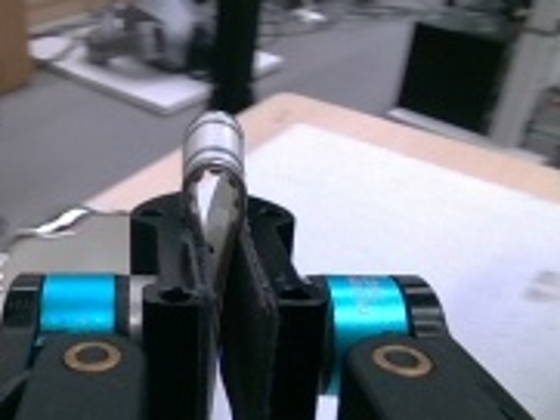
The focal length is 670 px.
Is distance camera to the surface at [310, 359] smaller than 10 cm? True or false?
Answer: true
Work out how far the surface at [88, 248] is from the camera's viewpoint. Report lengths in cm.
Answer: 38.2
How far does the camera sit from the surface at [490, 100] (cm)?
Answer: 225.5
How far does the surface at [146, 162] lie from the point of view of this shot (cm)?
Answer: 200.2
